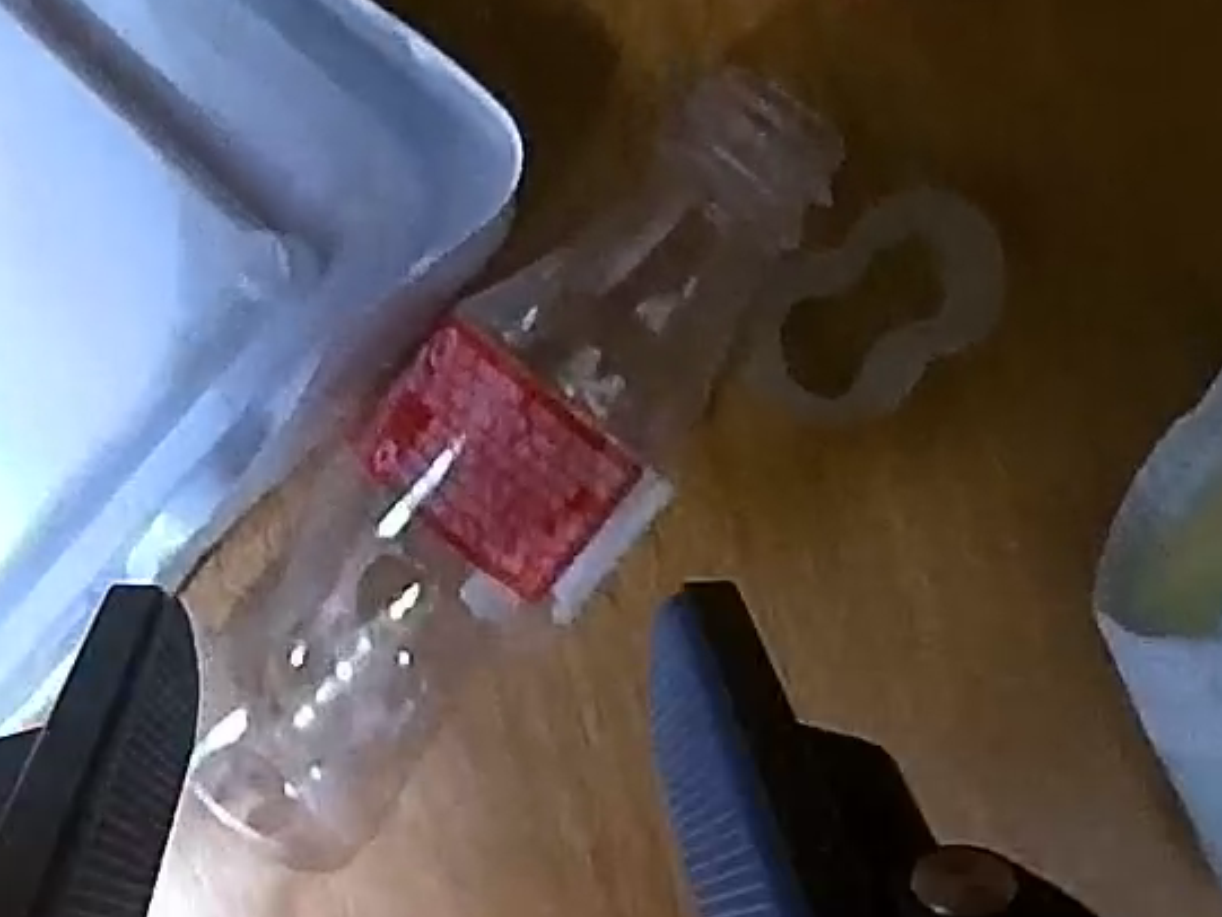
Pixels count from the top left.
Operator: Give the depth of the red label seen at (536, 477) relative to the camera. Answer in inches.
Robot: 5.4 inches.
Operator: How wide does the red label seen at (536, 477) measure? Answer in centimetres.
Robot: 1.8 centimetres.
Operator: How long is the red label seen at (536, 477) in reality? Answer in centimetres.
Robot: 2.6 centimetres.
